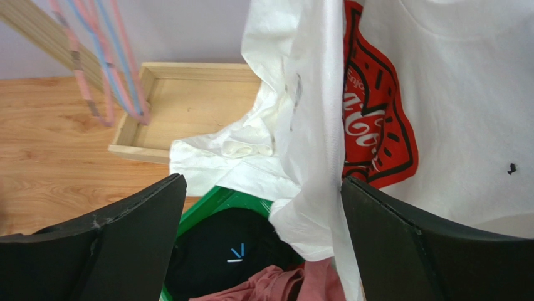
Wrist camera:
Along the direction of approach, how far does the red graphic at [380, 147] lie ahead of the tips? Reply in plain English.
The along-axis distance from the fingertips to the red graphic at [380, 147] works out to 115 mm.

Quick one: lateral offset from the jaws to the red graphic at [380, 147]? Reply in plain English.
The horizontal offset in the image from the tool tip to the red graphic at [380, 147] is 134 mm to the right.

